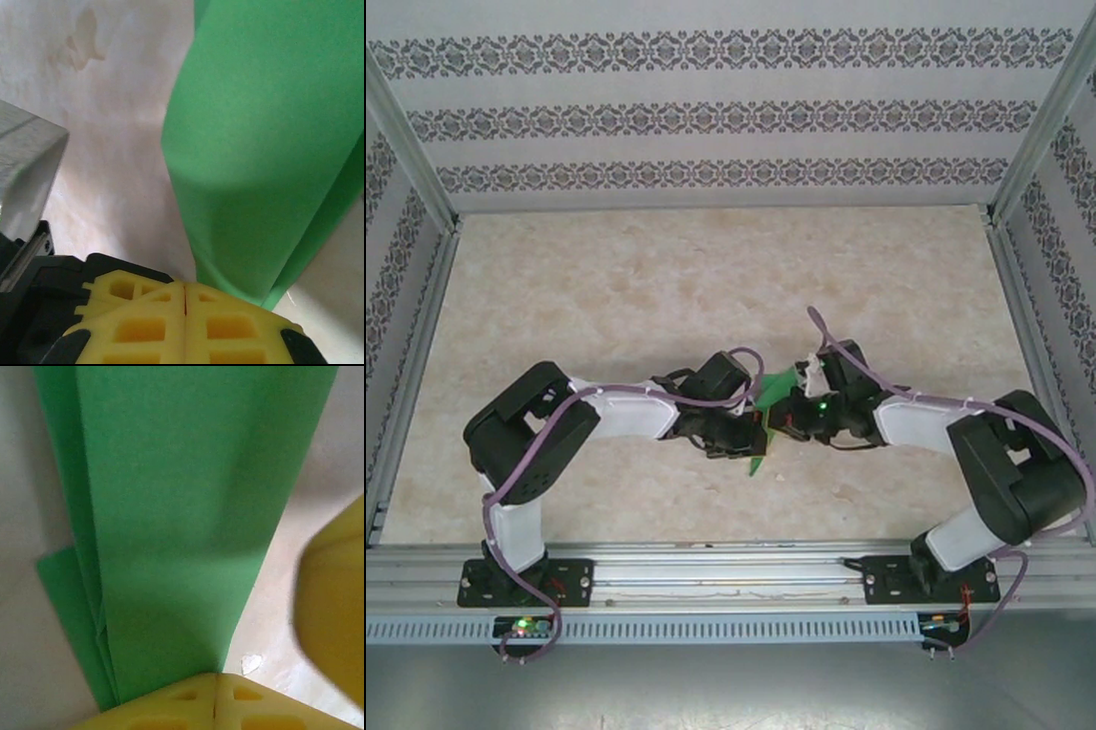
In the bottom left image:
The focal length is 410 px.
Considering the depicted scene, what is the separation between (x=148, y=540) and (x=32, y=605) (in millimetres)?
20

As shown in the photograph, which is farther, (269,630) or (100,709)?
(269,630)

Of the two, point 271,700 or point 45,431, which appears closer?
point 45,431

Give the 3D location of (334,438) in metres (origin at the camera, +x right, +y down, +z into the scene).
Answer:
(0.035, -0.025, 0.093)

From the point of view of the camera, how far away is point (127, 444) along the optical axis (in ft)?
0.187

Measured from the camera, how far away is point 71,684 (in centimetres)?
7.1

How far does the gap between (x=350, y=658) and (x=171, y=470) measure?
3.6 centimetres

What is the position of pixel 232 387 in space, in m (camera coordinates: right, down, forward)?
(0.008, -0.025, 0.063)

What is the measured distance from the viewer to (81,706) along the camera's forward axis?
0.243 feet

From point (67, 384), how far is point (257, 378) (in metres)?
0.030

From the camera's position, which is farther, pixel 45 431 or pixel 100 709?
pixel 100 709

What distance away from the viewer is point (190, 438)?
0.204 ft

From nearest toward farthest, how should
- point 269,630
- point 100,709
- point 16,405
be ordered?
point 16,405
point 100,709
point 269,630

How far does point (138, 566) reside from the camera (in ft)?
0.216

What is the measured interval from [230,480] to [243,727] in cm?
4.3

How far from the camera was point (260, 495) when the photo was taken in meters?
0.077

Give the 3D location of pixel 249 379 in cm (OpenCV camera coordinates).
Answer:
(1.1, -2.7, 6.4)

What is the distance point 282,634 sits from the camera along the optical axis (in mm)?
105

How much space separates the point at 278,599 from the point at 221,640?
0.021 meters

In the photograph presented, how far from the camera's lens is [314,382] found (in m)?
0.076

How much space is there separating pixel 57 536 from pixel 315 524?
0.063 m

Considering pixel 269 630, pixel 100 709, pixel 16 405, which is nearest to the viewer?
pixel 16 405

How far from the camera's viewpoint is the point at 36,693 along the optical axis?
6.8 cm
